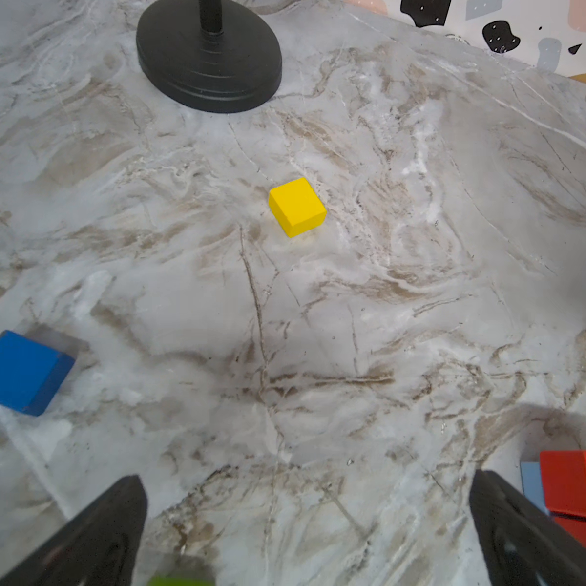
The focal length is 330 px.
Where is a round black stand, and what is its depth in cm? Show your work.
Position in the image: (210, 54)
Endpoints: (137, 56), (282, 56)
Size in pixels = 282 - 137 = 145 px
Physical size ≈ 11.1 cm
Distance = focal length * physical size / size in pixels = 330 * 11.1 / 145 = 25.3 cm
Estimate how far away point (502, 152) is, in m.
0.32
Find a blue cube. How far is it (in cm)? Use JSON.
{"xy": [19, 372], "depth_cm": 15.7}
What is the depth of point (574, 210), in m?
0.31
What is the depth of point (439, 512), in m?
0.19
